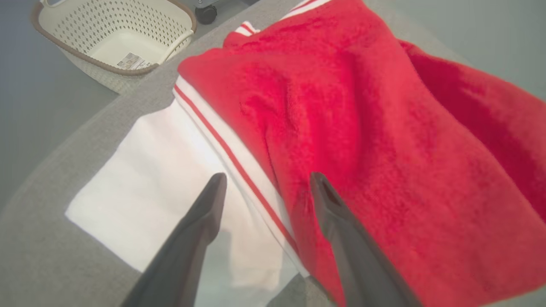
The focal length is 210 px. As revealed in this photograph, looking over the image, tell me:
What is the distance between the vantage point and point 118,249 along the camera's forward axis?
0.359 ft

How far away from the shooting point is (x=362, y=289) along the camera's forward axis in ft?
0.183

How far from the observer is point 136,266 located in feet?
0.355

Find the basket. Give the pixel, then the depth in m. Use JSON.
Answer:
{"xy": [107, 38], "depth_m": 0.549}

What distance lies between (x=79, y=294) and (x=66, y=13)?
0.682 meters

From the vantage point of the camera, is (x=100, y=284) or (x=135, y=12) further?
(x=135, y=12)

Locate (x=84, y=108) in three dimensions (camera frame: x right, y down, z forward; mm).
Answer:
(-429, -123, 462)

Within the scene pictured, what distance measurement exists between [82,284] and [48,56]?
26.65 inches

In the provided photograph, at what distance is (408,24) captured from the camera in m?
0.256

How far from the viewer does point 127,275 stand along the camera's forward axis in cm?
10.7

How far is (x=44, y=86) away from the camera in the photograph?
0.456 metres

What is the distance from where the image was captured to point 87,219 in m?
0.111

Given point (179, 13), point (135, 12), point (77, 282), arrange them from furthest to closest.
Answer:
point (135, 12), point (179, 13), point (77, 282)

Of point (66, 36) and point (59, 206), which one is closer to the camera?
point (59, 206)

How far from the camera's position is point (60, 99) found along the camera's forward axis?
17.95 inches

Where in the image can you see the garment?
(349, 128)

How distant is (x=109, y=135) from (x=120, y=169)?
24 mm

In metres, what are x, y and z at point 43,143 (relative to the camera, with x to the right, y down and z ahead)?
(-0.481, -0.042, 0.415)
